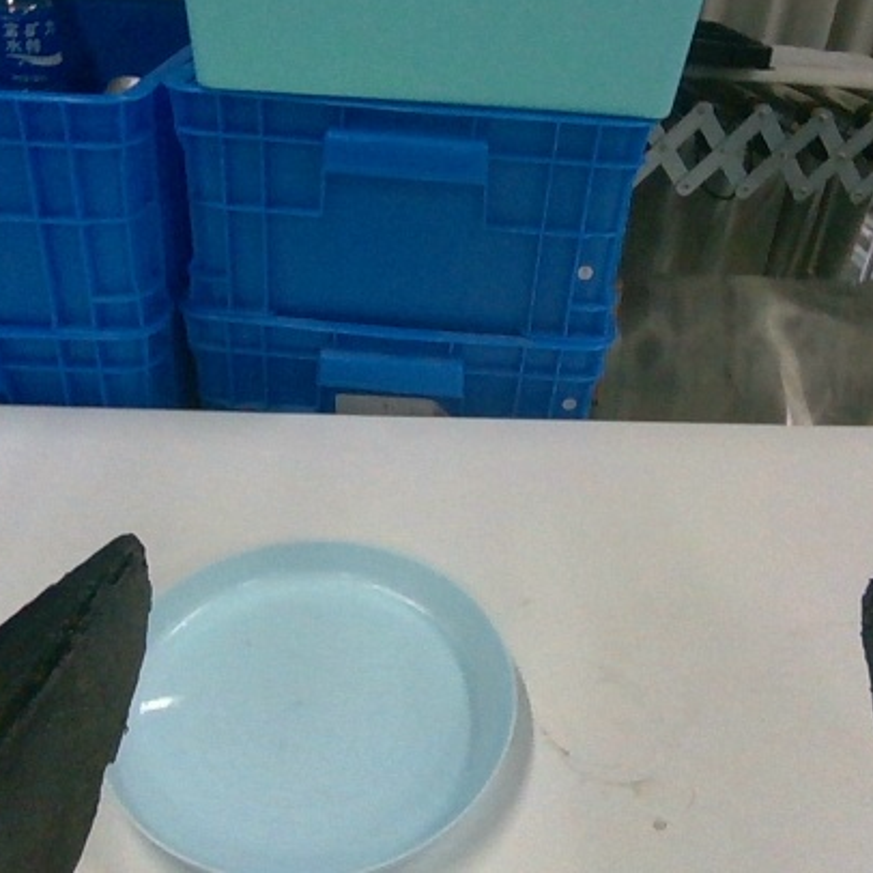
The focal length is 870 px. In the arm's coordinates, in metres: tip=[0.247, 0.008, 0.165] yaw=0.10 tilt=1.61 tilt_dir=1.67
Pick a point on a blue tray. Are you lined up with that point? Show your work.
Blue tray: pixel (317, 699)
Spot straight below the gripper: below the picture
Gap right in the picture ≈ -0.049 m
Gap up in the picture ≈ 0.195 m
Picture right, in the arm's axes = (cos(yaw), sin(yaw)) = (cos(0.10), sin(0.10)) = (0.995, 0.100)
Picture up, in the arm's axes = (-sin(yaw), cos(yaw)) = (-0.100, 0.995)
Move = gap right × picture right + gap up × picture up = -0.049 × (0.995, 0.100) + 0.195 × (-0.100, 0.995) = (-0.068, 0.189) m
Target = tip + move = (0.247, 0.008) + (-0.068, 0.189) = (0.179, 0.197) m
Length of the move = √((-0.068)² + 0.189²) = 0.201 m
Lined up (within 0.02 m)? 0.201 ≥ 0.02, so no
